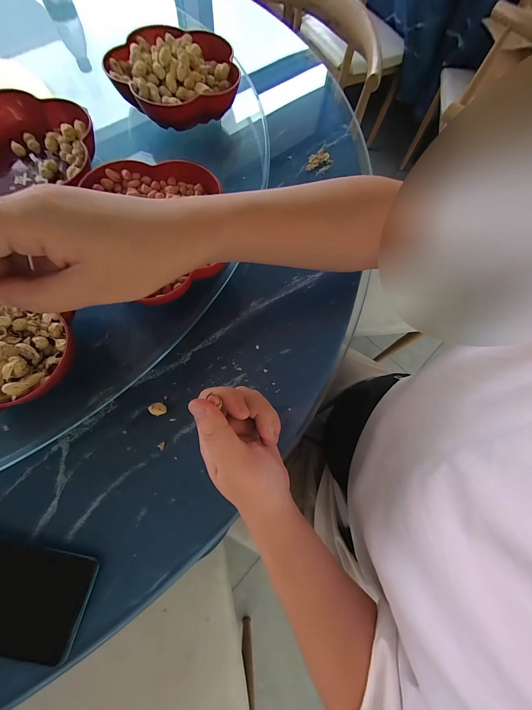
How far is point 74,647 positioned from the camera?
0.712 feet

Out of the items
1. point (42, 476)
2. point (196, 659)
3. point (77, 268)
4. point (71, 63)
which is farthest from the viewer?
point (71, 63)

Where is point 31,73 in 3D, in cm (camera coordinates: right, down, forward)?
(-61.6, -74.0, 68.4)

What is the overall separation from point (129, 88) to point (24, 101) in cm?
12.4

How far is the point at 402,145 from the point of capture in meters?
1.408

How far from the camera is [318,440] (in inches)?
17.22

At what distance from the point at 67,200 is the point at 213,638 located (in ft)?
2.199

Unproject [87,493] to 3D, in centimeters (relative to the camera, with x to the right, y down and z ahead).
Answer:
(-17.8, 13.8, 25.9)

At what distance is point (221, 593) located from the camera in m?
0.489

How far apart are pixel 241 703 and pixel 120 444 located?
560 mm

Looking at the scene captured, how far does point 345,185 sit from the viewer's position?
251 millimetres

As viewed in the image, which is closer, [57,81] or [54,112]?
[54,112]

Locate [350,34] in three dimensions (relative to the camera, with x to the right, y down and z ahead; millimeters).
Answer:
(240, -913, 742)

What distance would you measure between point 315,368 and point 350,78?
151.2 centimetres

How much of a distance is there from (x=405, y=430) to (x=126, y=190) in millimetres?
422

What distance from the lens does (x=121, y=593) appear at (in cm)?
23.5

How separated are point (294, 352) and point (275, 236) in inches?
5.69

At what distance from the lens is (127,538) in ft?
0.812

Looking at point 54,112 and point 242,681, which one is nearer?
point 54,112

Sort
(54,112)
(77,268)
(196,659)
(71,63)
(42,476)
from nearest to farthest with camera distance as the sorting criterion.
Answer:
(77,268) < (42,476) < (54,112) < (196,659) < (71,63)

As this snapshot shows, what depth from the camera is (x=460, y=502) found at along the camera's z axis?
0.609ft

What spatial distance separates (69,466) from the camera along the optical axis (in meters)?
0.266

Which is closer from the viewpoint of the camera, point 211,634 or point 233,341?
point 233,341
